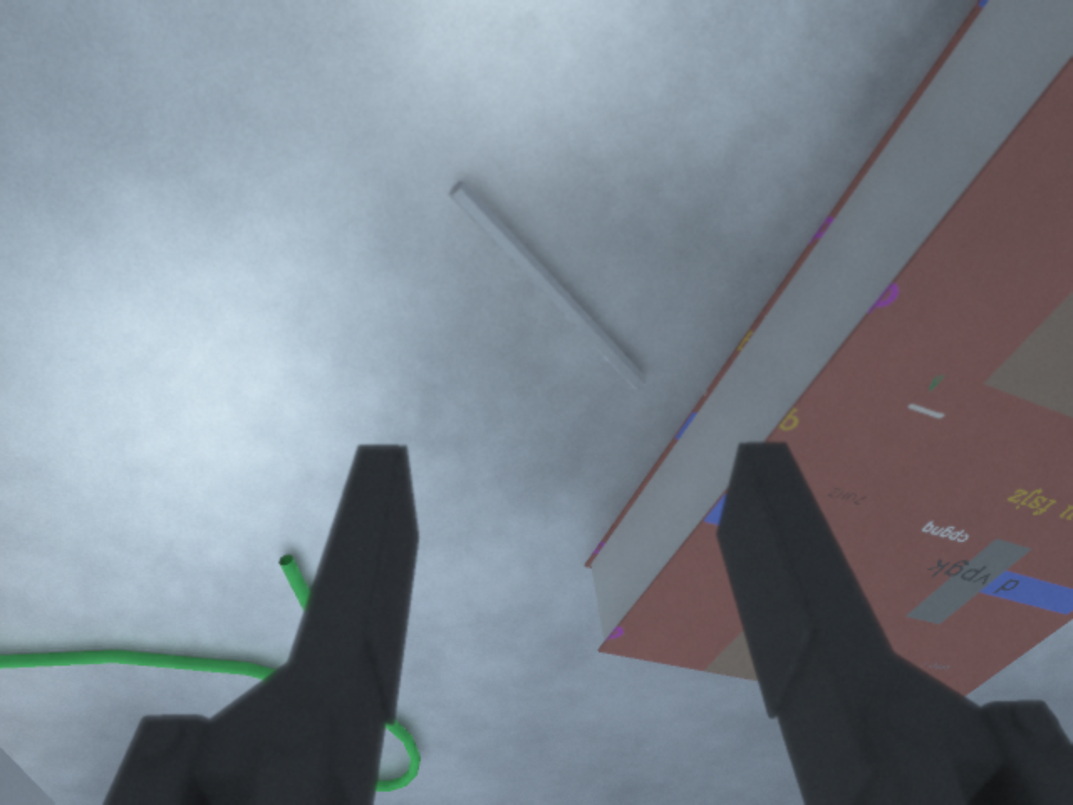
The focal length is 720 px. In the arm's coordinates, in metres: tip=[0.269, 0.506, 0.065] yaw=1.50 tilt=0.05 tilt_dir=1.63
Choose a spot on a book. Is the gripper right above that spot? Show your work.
Book: at (901, 384)
Spot straight below the gripper: (540, 295)
Error right in the picture ≈ 0.083 m
Error up in the picture ≈ -0.006 m
Picture right, in the arm's axes = (cos(yaw), sin(yaw)) = (cos(1.50), sin(1.50)) = (0.071, 0.997)
Picture up, in the arm's axes = (-sin(yaw), cos(yaw)) = (-0.997, 0.071)
Move = error right × picture right + error up × picture up = 0.083 × (0.071, 0.997) + (-0.006) × (-0.997, 0.071) = (0.012, 0.082) m
Goal = tip + move = (0.269, 0.506) + (0.012, 0.082) = (0.281, 0.588) m
Length of the move = √(0.012² + 0.082²) = 0.083 m
Lined up (within 0.02 m)? 0.083 ≥ 0.02, so no
